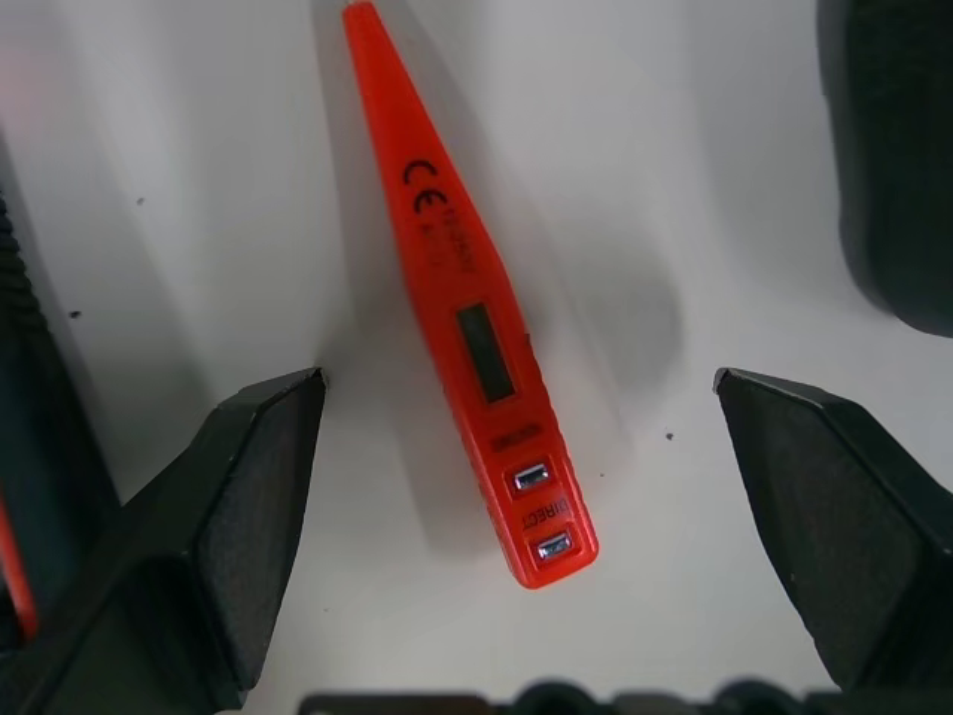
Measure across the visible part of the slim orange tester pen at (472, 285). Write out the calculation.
Real span: about 1.6 cm
Endpoints: (414, 307), (506, 274)
Span in the image = sqrt((506 - 414)^2 + (307 - 274)^2) = 98 px
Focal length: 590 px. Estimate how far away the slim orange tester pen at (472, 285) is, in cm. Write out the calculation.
Distance = focal length * real span / span in the image = 590 * 1.6 / 98 = 9.6 cm
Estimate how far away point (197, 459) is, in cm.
6.7
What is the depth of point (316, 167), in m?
0.10
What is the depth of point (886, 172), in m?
0.12
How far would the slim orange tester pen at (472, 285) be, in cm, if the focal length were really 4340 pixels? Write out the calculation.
Distance = focal length * real span / span in the image = 4340 * 1.6 / 98 = 70.9 cm
